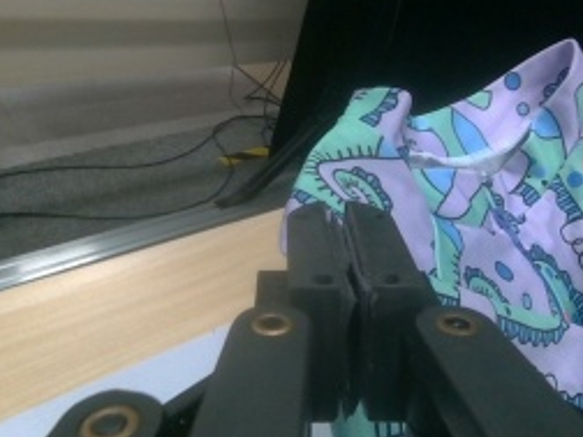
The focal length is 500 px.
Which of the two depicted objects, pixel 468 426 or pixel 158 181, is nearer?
pixel 468 426

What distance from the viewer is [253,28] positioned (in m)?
1.647

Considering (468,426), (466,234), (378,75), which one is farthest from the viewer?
(378,75)

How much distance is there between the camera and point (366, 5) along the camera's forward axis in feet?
4.096

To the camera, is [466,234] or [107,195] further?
[107,195]

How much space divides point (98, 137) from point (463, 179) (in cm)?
155.6

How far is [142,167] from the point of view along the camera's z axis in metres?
1.526

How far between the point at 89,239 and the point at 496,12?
1077 mm

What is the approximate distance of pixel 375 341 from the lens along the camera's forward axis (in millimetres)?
79

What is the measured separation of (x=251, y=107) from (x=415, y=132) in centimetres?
185.2

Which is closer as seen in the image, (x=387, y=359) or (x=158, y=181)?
(x=387, y=359)

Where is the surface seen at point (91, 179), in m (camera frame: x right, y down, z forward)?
(-0.573, -0.113, 1.428)

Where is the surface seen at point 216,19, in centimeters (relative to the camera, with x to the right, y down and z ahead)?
(-23.0, -60.8, 152.3)

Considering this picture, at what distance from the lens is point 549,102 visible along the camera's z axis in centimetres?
21.8

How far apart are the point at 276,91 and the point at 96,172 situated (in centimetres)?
89.9

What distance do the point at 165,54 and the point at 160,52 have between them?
19 mm

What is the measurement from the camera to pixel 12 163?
1.386m

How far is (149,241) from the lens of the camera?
51.03 inches

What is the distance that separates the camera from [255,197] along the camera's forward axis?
158.0cm

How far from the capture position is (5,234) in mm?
1195

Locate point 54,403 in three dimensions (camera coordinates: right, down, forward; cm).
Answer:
(-12.6, 9.9, 26.6)

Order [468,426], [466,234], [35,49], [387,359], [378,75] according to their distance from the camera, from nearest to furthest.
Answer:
1. [468,426]
2. [387,359]
3. [466,234]
4. [35,49]
5. [378,75]

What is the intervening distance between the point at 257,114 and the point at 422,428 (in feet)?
6.385
